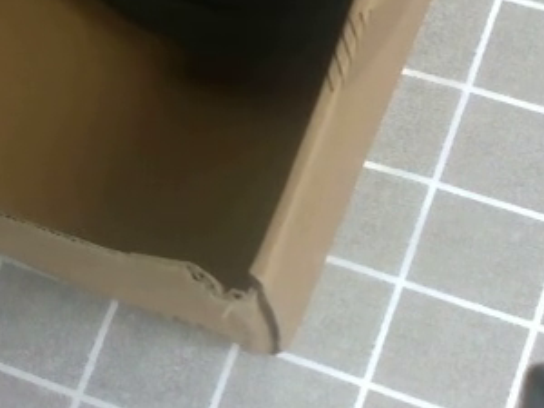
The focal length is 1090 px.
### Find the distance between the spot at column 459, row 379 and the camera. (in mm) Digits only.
389

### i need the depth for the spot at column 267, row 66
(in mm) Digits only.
422

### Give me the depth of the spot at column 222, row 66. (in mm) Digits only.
424

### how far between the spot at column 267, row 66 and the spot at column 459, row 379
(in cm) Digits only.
13.7

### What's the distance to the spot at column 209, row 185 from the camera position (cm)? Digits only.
41.0

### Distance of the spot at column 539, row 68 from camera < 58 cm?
Yes

